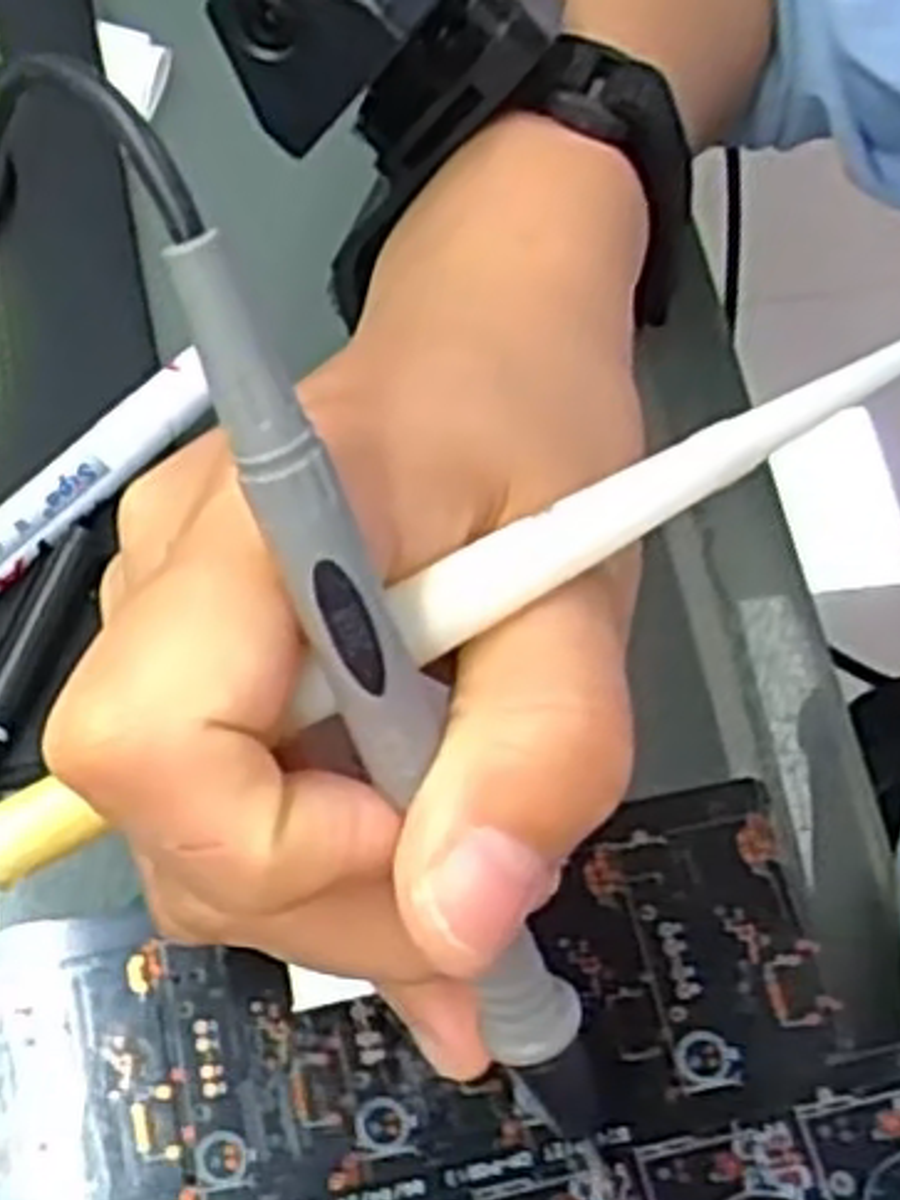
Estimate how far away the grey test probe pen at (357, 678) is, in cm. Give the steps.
Opposite edges: (188, 236), (578, 1137)
Real size across the view ~ 11.7 cm
Size in the image = sqrt((578 - 188)**2 + (1137 - 236)**2) = 982 px
Focal length ~ 1500 px
Distance from the camera = focal length * real size / size in the image = 1500 * 11.7 / 982 = 17.9 cm
